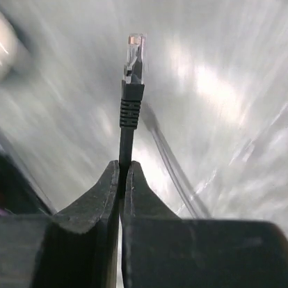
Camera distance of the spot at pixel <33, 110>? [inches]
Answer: 19 in from the camera.
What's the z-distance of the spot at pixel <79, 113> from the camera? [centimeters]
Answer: Around 44 cm.
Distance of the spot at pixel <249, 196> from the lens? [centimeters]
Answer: The spot at pixel <249, 196> sits about 34 cm away.
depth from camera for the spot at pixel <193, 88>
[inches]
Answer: The camera is 15 in from the spot at pixel <193, 88>.
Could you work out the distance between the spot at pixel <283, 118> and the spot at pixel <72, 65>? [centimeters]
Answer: approx 33 cm
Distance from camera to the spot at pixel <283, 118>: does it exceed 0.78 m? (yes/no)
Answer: no
